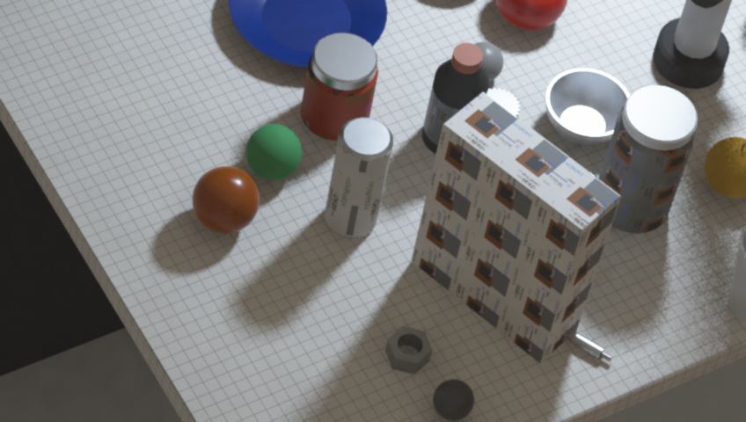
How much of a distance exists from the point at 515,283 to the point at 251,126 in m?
0.357

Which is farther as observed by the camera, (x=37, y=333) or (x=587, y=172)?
(x=37, y=333)

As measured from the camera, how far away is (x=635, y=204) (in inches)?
105.69

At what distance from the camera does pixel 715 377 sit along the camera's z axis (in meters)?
3.804

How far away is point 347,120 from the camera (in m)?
2.722

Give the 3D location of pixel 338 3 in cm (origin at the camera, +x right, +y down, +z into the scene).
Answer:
(-3.7, -22.2, 286.2)

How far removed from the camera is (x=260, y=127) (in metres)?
2.691

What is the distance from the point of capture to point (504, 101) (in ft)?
9.196

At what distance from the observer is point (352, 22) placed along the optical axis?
2.847 meters

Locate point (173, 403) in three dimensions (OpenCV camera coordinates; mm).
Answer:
(-191, 185, 2564)

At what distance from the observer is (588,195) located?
8.101ft

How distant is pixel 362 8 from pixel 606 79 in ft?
0.891

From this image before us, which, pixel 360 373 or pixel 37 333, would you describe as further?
pixel 37 333

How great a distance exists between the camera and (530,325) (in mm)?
2590

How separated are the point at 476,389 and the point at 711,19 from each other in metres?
0.491

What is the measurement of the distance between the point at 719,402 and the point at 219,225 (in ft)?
4.402

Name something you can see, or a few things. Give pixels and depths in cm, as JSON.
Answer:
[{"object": "plug", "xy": [588, 345], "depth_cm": 262.3}, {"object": "nut", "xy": [411, 340], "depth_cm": 260.3}]

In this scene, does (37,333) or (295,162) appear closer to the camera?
(295,162)
